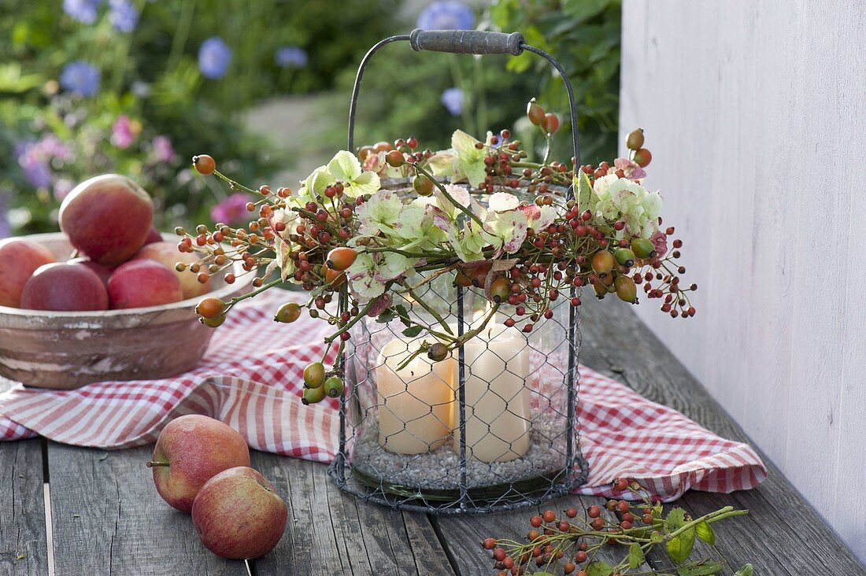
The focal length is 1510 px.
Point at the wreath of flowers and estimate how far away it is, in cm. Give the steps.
Position in the image: (445, 238)
Endpoints: (181, 250), (670, 229)
Size in the image = sqrt((670 - 181)^2 + (250 - 229)^2) = 489 px
Physical size: about 36.5 cm
Distance from the camera = focal length * physical size / size in the image = 1510 * 36.5 / 489 = 112.7 cm
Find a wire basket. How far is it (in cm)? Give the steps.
Position in the image: (468, 393)
Endpoints: (457, 511), (464, 33)
Size in the image = sqrt((464 - 457)^2 + (511 - 33)^2) = 478 px
Physical size: about 38.8 cm
Distance from the camera = focal length * physical size / size in the image = 1510 * 38.8 / 478 = 122.6 cm
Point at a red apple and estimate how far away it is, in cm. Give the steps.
Position in the image: (194, 456)
Endpoints: (157, 486), (231, 427)
Size in the image = sqrt((231 - 157)^2 + (486 - 427)^2) = 95 px
Physical size: about 7.6 cm
Distance from the camera = focal length * physical size / size in the image = 1510 * 7.6 / 95 = 120.8 cm
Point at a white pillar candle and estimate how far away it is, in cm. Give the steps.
Position in the image: (494, 396)
Endpoints: (493, 460), (496, 325)
Size in the image = sqrt((496 - 493)^2 + (460 - 325)^2) = 135 px
Physical size: about 10.9 cm
Distance from the camera = focal length * physical size / size in the image = 1510 * 10.9 / 135 = 121.9 cm
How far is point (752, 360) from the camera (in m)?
1.332
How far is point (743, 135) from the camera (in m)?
1.337
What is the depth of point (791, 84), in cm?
122.5
